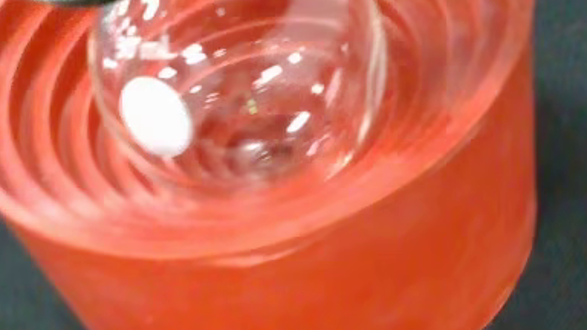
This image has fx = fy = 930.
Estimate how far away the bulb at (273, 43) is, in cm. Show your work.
True size ≈ 4.6 cm
Opposite edges: (93, 74), (381, 26)
Size in pixels = √((381 − 93)² + (74 − 26)²) = 292 px
Depth = focal length × true size / size in pixels = 930 × 4.6 / 292 = 14.7 cm
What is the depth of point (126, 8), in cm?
14.8
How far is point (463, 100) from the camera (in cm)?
12.9
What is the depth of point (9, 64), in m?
0.162
